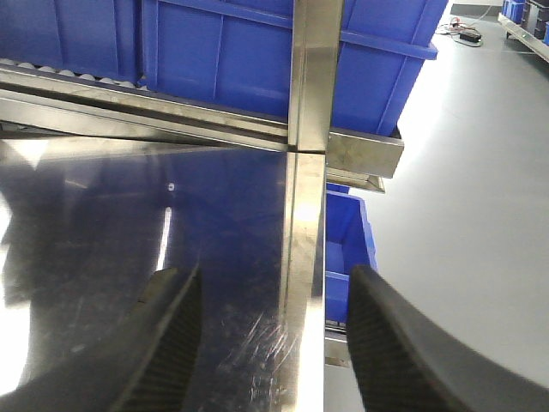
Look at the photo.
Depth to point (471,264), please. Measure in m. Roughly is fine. ~1.6 meters
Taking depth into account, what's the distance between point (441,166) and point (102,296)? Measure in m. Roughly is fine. ~2.1 meters
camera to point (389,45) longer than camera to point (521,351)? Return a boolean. false
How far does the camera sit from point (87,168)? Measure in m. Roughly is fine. ~0.6 meters
